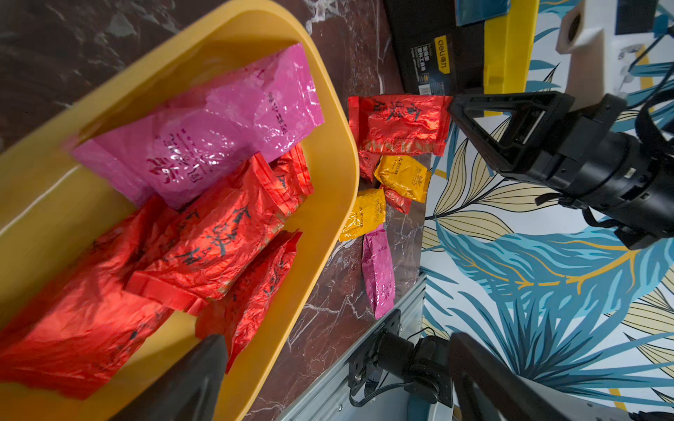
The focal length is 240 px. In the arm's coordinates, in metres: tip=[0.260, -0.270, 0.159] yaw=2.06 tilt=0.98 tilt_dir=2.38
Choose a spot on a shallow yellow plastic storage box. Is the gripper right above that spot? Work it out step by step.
Shallow yellow plastic storage box: pixel (61, 206)
Going straight down, the gripper lands at: (213, 276)
Offset right in the picture ≈ -0.053 m
Offset up in the picture ≈ 0.046 m
Picture right, in the arm's axes = (cos(yaw), sin(yaw)) = (cos(2.06), sin(2.06)) = (-0.470, 0.883)
Picture up, in the arm's axes = (-sin(yaw), cos(yaw)) = (-0.883, -0.470)
Move = offset right × picture right + offset up × picture up = -0.053 × (-0.470, 0.883) + 0.046 × (-0.883, -0.470) = (-0.016, -0.068) m
Target = tip + move = (0.260, -0.270) + (-0.016, -0.068) = (0.244, -0.338) m
Length of the move = √((-0.016)² + (-0.068)²) = 0.070 m
Lined up (within 0.02 m)? 0.070 ≥ 0.02, so no
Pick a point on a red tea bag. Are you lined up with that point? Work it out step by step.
Red tea bag: pixel (398, 125)
Going straight down, the gripper lands at: (213, 276)
Offset right in the picture ≈ 0.175 m
Offset up in the picture ≈ 0.099 m
Picture right, in the arm's axes = (cos(yaw), sin(yaw)) = (cos(2.06), sin(2.06)) = (-0.470, 0.883)
Picture up, in the arm's axes = (-sin(yaw), cos(yaw)) = (-0.883, -0.470)
Move = offset right × picture right + offset up × picture up = 0.175 × (-0.470, 0.883) + 0.099 × (-0.883, -0.470) = (-0.170, 0.108) m
Target = tip + move = (0.260, -0.270) + (-0.170, 0.108) = (0.090, -0.162) m
Length of the move = √((-0.170)² + 0.108²) = 0.201 m
Lined up (within 0.02 m)? 0.201 ≥ 0.02, so no
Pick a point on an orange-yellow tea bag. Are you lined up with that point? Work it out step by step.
Orange-yellow tea bag: pixel (401, 173)
Going straight down, the gripper lands at: (213, 276)
Offset right in the picture ≈ 0.302 m
Offset up in the picture ≈ 0.046 m
Picture right, in the arm's axes = (cos(yaw), sin(yaw)) = (cos(2.06), sin(2.06)) = (-0.470, 0.883)
Picture up, in the arm's axes = (-sin(yaw), cos(yaw)) = (-0.883, -0.470)
Move = offset right × picture right + offset up × picture up = 0.302 × (-0.470, 0.883) + 0.046 × (-0.883, -0.470) = (-0.183, 0.245) m
Target = tip + move = (0.260, -0.270) + (-0.183, 0.245) = (0.077, -0.025) m
Length of the move = √((-0.183)² + 0.245²) = 0.306 m
Lined up (within 0.02 m)? 0.306 ≥ 0.02, so no
